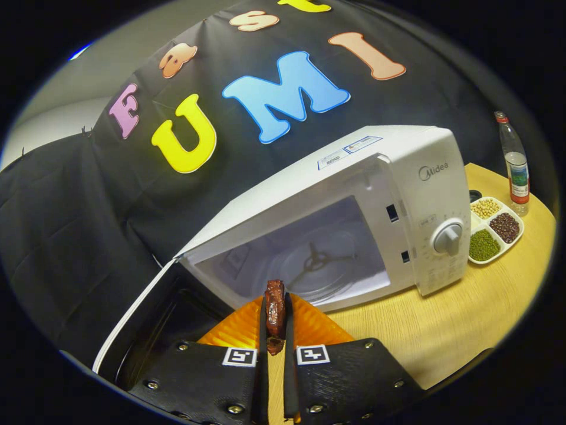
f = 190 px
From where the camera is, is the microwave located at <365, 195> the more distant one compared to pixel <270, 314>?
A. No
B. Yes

B

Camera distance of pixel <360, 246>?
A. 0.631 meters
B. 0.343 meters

B

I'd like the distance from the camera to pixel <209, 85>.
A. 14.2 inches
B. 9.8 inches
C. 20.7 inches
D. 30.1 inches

C

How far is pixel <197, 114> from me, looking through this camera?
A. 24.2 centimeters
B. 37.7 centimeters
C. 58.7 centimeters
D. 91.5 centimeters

C

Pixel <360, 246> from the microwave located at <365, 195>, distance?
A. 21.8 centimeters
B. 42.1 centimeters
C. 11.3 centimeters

A

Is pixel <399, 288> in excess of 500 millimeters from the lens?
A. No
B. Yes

A

